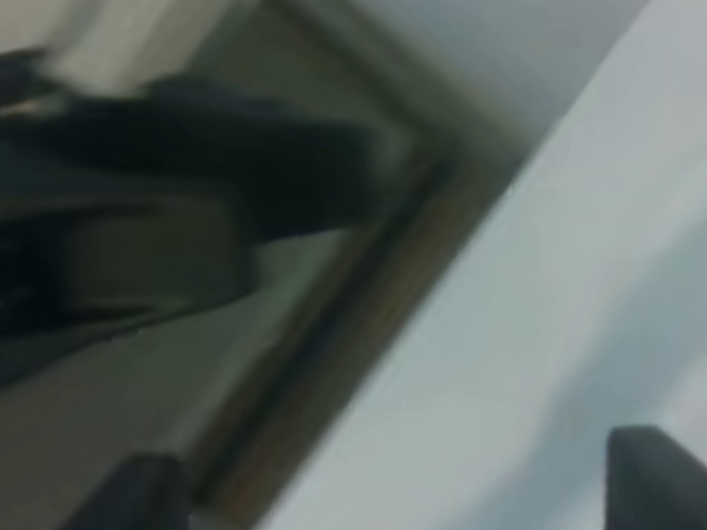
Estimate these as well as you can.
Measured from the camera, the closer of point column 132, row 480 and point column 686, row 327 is point column 132, row 480.
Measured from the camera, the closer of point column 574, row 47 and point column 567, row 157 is point column 567, row 157.
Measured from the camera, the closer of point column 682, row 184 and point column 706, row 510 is point column 706, row 510.
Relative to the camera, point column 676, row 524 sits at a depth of 10 cm.
